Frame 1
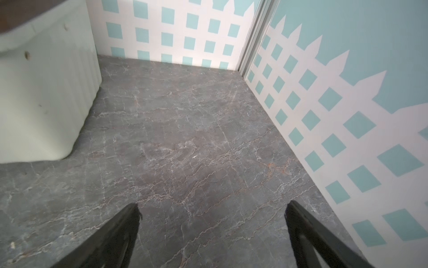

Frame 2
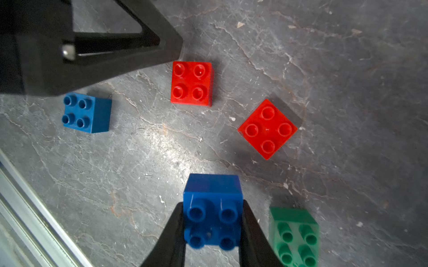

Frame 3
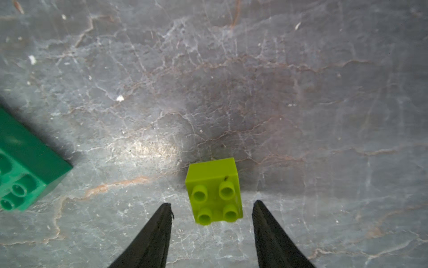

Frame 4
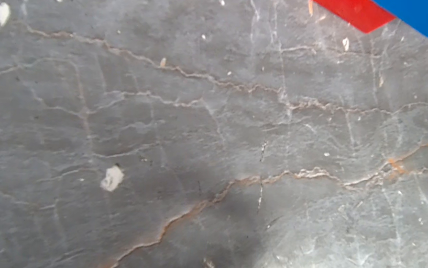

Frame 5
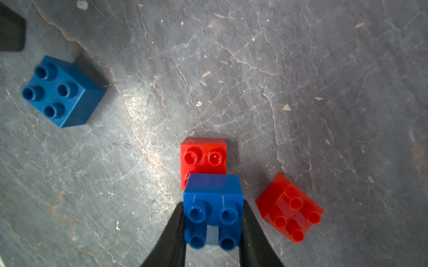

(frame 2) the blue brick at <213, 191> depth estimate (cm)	8
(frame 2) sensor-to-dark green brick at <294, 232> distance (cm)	11
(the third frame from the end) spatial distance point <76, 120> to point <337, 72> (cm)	16
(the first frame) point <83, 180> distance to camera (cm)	17
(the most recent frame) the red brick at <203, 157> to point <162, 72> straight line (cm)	7
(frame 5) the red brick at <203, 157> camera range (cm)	10
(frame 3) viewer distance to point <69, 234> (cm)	13
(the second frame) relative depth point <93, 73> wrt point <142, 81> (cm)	-7
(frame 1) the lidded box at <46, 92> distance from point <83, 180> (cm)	9
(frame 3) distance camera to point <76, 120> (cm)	10
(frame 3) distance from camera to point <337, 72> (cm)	9
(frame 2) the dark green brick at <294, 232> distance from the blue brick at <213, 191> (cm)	8
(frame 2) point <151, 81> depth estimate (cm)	14
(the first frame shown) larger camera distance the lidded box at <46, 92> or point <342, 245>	lidded box at <46, 92>
